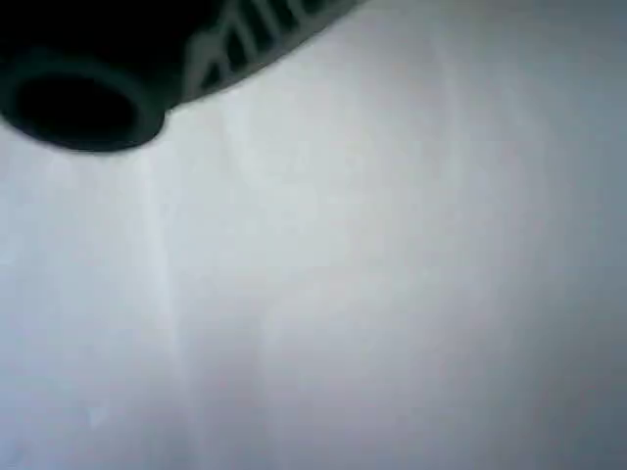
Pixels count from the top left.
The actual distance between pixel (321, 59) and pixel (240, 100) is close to 1.5 inches.
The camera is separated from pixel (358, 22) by 7.2 inches.
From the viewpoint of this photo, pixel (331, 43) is 7.3 inches away.
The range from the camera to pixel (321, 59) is 7.4 inches.
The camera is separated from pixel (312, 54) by 7.4 inches.
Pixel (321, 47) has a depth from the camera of 7.4 inches.
